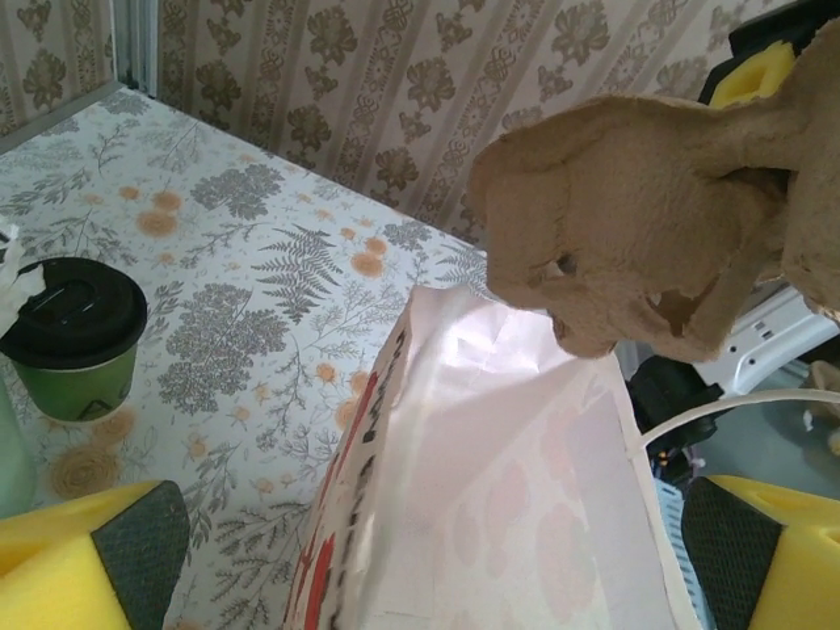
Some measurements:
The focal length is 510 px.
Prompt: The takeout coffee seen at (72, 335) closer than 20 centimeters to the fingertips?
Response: no

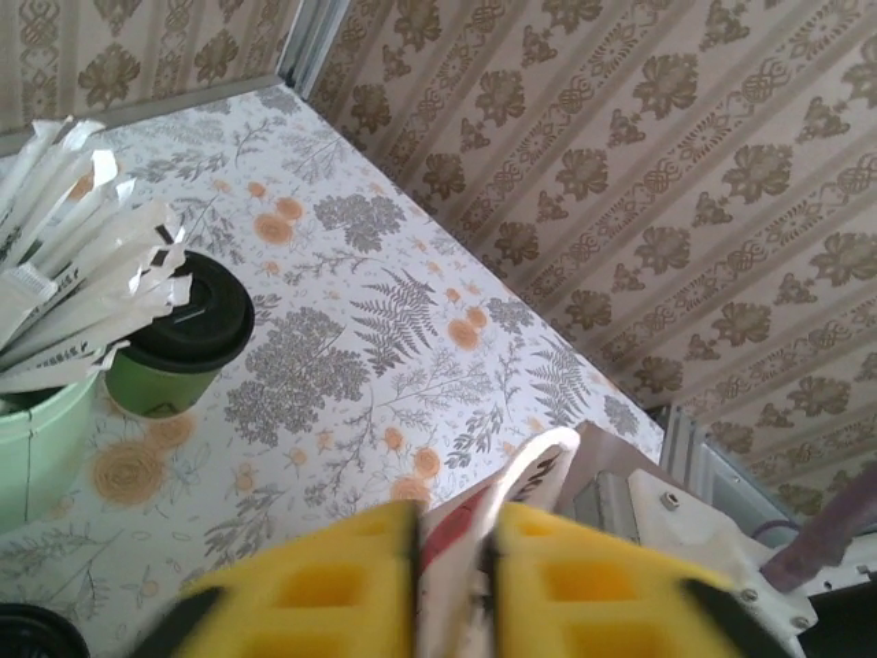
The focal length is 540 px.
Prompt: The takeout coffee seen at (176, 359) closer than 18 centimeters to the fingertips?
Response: no

